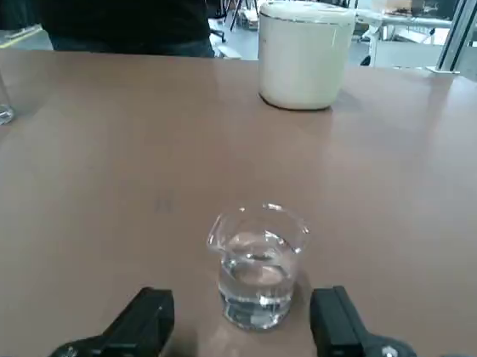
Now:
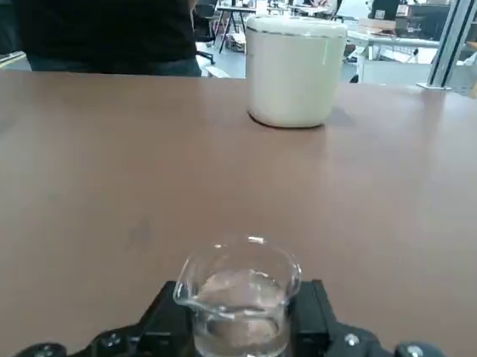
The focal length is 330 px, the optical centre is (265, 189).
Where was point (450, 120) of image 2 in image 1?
[454, 105]
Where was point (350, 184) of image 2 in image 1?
[352, 164]
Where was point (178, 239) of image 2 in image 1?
[197, 207]
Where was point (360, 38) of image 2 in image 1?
[373, 18]
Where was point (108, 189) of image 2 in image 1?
[134, 163]
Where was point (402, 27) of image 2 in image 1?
[418, 6]
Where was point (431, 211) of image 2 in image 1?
[424, 189]
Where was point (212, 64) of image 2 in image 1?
[223, 42]
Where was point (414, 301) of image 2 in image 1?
[400, 263]
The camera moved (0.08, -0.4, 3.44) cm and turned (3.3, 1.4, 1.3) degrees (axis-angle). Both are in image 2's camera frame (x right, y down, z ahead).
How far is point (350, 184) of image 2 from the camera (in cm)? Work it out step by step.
Same point in image 1: (352, 164)
Lens distortion: small
Corrected for the turn = (352, 164) rotated by (-3.3, -1.4, -1.3) degrees = (343, 181)
Disparity in x = 343 - 350 = -7 px, too small to triangulate
Depth ~ 33.7 cm
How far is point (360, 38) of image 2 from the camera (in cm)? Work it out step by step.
Same point in image 1: (373, 18)
Lens distortion: small
Corrected for the turn = (373, 18) rotated by (-3.3, -1.4, -1.3) degrees = (358, 40)
Disparity in x = 358 - 360 = -2 px, too small to triangulate
Depth ~ 243.0 cm
